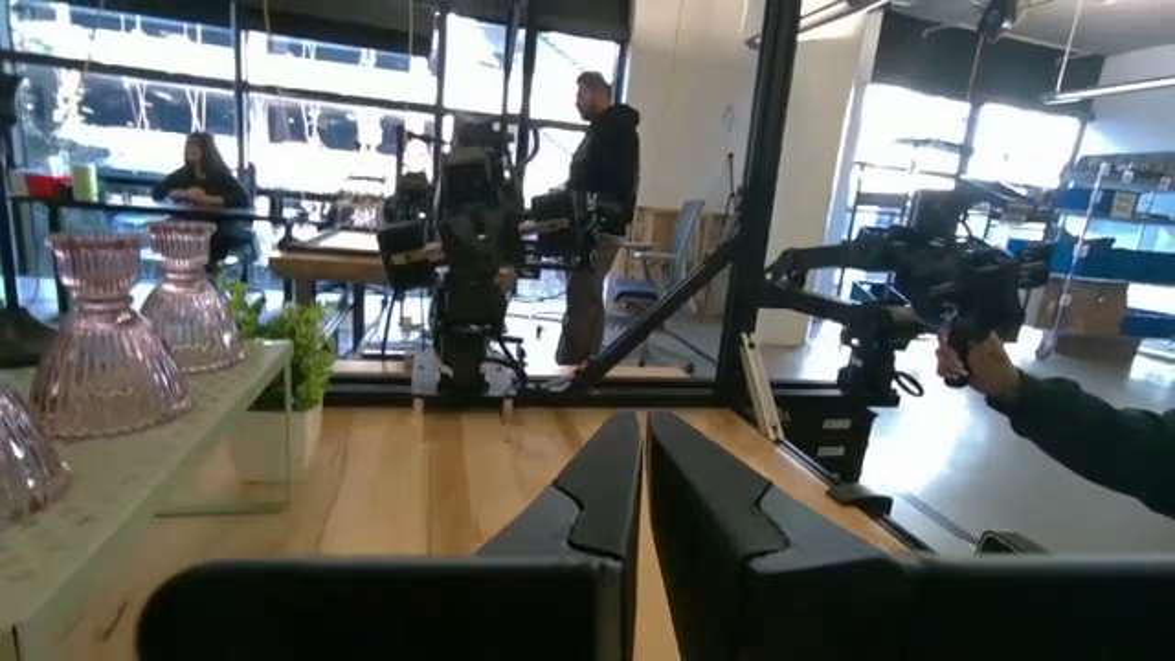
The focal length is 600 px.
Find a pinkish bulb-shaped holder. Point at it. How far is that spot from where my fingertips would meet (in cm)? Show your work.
Where the fingertips would meet: at (646, 440), depth ≈ 11.0 cm
Pinkish bulb-shaped holder: at (107, 388), depth ≈ 29.0 cm
Forward = object depth − fingertip depth = 29.0 − 11.0 = 18.0 cm
Right of the fingertips ≈ -24.9 cm
Down from the fingertips ≈ 0.7 cm
Straight-line distance = √(forward² + right² + down²) = √(18.0² + (-24.9)² + 0.7²) = 30.7 cm
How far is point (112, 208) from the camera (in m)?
3.50
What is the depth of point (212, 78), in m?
3.66
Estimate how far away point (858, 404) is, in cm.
88.0
